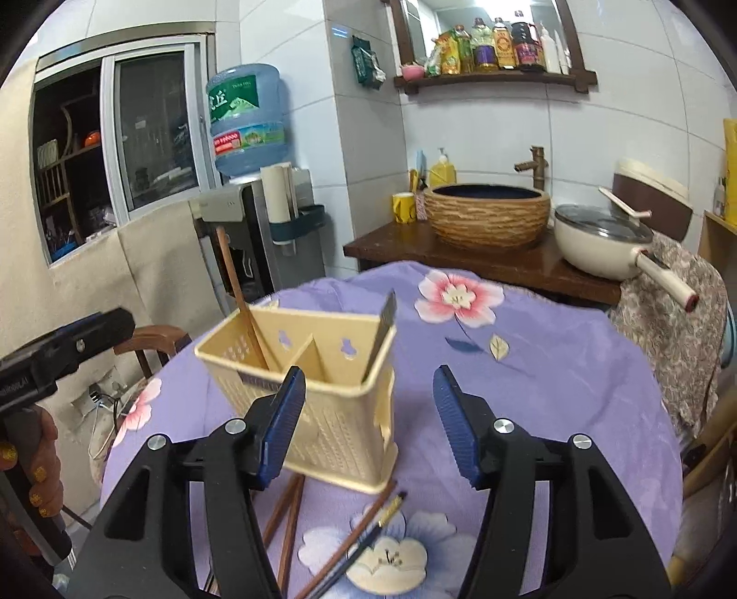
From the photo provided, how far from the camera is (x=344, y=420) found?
15.7 centimetres

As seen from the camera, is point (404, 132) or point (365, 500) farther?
point (404, 132)

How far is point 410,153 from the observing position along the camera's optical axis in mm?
1064

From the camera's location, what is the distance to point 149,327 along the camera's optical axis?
1.679 ft

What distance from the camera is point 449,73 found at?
730 mm

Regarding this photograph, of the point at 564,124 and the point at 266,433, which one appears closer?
the point at 266,433

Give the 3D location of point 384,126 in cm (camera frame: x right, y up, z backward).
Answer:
(6.0, 63.8, -92.3)

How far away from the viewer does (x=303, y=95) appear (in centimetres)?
75.3

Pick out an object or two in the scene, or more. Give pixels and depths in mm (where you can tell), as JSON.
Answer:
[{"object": "purple floral tablecloth", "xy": [529, 368], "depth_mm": 316}, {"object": "gold band", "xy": [390, 509]}, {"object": "cream utensil holder", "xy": [318, 406], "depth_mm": 157}]

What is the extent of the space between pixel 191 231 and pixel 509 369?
42.55 inches

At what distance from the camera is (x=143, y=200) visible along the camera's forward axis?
0.75 meters

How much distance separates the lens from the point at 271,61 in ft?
2.43

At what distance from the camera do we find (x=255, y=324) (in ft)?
0.79

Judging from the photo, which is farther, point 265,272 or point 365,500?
point 265,272

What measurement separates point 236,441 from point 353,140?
36.41 inches

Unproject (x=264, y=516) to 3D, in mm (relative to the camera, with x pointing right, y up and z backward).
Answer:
(-98, -206, -194)

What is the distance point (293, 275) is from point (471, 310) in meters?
0.66

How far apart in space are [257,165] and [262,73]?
322 millimetres
